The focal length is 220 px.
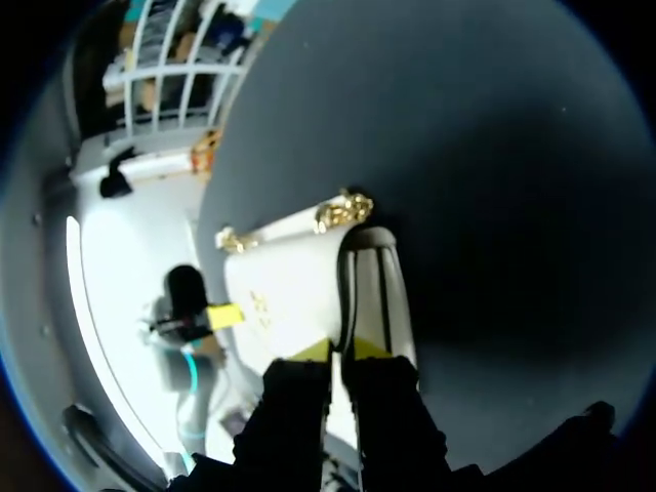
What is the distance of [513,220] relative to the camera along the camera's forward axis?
0.236 ft

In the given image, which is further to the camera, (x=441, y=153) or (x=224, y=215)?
(x=224, y=215)

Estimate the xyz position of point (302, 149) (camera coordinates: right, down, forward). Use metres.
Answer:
(-0.028, -0.085, 0.160)

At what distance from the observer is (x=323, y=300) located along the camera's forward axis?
110 mm

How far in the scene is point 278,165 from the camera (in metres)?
0.191

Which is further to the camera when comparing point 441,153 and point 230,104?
point 230,104

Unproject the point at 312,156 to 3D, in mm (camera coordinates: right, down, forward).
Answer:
(-20, -76, 154)

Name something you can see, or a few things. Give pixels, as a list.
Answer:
- gold chain (343, 210)
- bag (288, 297)

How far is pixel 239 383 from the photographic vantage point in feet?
7.680

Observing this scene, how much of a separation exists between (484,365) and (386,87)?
167 mm

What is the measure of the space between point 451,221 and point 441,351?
77 mm

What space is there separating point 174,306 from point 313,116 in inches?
11.64

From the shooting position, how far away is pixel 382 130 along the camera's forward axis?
10.7cm

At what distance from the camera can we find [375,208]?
0.125 meters

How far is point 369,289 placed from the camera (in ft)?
0.391

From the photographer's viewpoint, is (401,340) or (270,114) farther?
(270,114)

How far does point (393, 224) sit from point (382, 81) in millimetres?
88

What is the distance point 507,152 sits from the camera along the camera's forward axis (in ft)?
0.213
